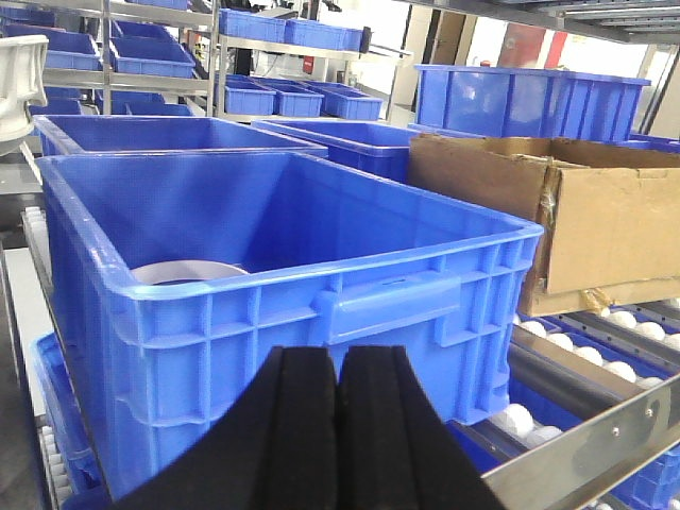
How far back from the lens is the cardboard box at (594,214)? About 64.2 cm from the camera.
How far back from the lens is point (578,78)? About 113.5 cm from the camera.
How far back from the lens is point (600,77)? About 116.5 cm from the camera.
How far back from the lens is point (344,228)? About 63.6 cm from the camera.
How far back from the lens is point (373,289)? About 31.7 cm from the camera.
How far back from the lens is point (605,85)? About 120.6 cm from the camera.
